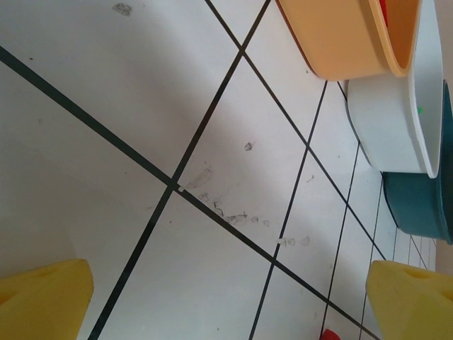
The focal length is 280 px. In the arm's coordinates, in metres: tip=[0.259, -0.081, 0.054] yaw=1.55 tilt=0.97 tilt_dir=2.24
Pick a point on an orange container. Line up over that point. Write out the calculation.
Orange container: pixel (343, 37)
Where the gripper would land: (151, 254)
Offset right in the image ~ 0.125 m
Offset up in the image ~ 0.140 m
Image right, in the arm's axes = (cos(yaw), sin(yaw)) = (cos(1.55), sin(1.55)) = (0.021, 1.000)
Image up, in the arm's axes = (-sin(yaw), cos(yaw)) = (-1.000, 0.021)
Move = offset right * image right + offset up * image up = 0.125 * (0.021, 1.000) + 0.140 * (-1.000, 0.021) = (-0.137, 0.128) m
Goal = tip + move = (0.259, -0.081) + (-0.137, 0.128) = (0.122, 0.047) m
Length of the move = sqrt((-0.137)**2 + 0.128**2) = 0.187 m
Lined up already (within 0.02 m)? 0.187 >= 0.02, so no
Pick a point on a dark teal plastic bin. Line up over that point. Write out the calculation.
Dark teal plastic bin: pixel (419, 200)
Where the gripper would land: (151, 254)
Offset right in the image ~ 0.366 m
Offset up in the image ~ 0.022 m
Image right, in the arm's axes = (cos(yaw), sin(yaw)) = (cos(1.55), sin(1.55)) = (0.021, 1.000)
Image up, in the arm's axes = (-sin(yaw), cos(yaw)) = (-1.000, 0.021)
Move = offset right * image right + offset up * image up = 0.366 * (0.021, 1.000) + 0.022 * (-1.000, 0.021) = (-0.014, 0.366) m
Goal = tip + move = (0.259, -0.081) + (-0.014, 0.366) = (0.245, 0.285) m
Length of the move = sqrt((-0.014)**2 + 0.366**2) = 0.366 m
Lined up already (within 0.02 m)? 0.366 >= 0.02, so no
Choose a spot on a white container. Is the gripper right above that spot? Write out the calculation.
White container: pixel (395, 112)
Where the gripper would land: (151, 254)
Offset right in the image ~ 0.228 m
Offset up in the image ~ 0.106 m
Image right, in the arm's axes = (cos(yaw), sin(yaw)) = (cos(1.55), sin(1.55)) = (0.021, 1.000)
Image up, in the arm's axes = (-sin(yaw), cos(yaw)) = (-1.000, 0.021)
Move = offset right * image right + offset up * image up = 0.228 * (0.021, 1.000) + 0.106 * (-1.000, 0.021) = (-0.101, 0.230) m
Goal = tip + move = (0.259, -0.081) + (-0.101, 0.230) = (0.158, 0.149) m
Length of the move = sqrt((-0.101)**2 + 0.230**2) = 0.251 m
Lined up (within 0.02 m)? 0.251 >= 0.02, so no
